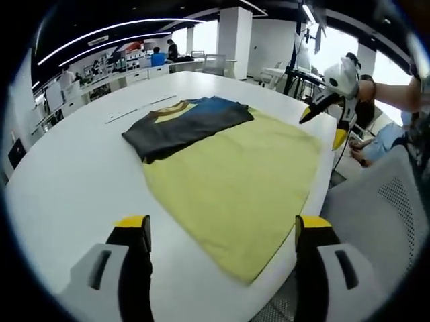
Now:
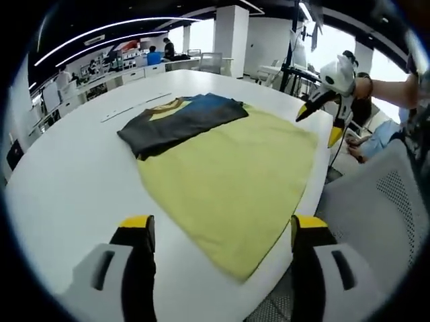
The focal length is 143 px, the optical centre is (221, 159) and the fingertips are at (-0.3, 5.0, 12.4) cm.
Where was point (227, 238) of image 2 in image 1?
[232, 242]
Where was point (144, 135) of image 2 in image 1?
[149, 137]
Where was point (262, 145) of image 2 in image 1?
[267, 150]
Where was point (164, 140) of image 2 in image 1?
[170, 144]
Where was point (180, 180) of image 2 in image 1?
[186, 184]
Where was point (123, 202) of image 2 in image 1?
[128, 205]
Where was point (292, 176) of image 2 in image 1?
[296, 182]
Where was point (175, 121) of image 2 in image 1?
[180, 124]
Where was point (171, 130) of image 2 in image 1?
[177, 133]
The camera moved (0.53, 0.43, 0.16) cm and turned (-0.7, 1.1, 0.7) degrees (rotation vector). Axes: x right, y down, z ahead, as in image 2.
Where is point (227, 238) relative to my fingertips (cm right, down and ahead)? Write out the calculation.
In image 1: (232, 242)
Lens distortion: too large to triangulate
Estimated depth ≈ 14.7 cm
Right of the camera ≈ 0.7 cm
Down from the camera ≈ 9.2 cm
Offset = (right, down, depth) − fingertips = (0.7, 9.2, 14.7) − (-0.3, 5.0, 12.4) = (1.0, 4.2, 2.3) cm
Between the fingers? no
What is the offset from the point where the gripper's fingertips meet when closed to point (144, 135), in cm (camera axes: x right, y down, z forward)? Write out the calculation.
In image 1: (149, 137)
Lens distortion: too large to triangulate
Estimated depth ≈ 27.3 cm
Right of the camera ≈ -16.7 cm
Down from the camera ≈ -5.3 cm
Offset = (right, down, depth) − fingertips = (-16.7, -5.3, 27.3) − (-0.3, 5.0, 12.4) = (-16.4, -10.3, 14.9) cm
Between the fingers? no
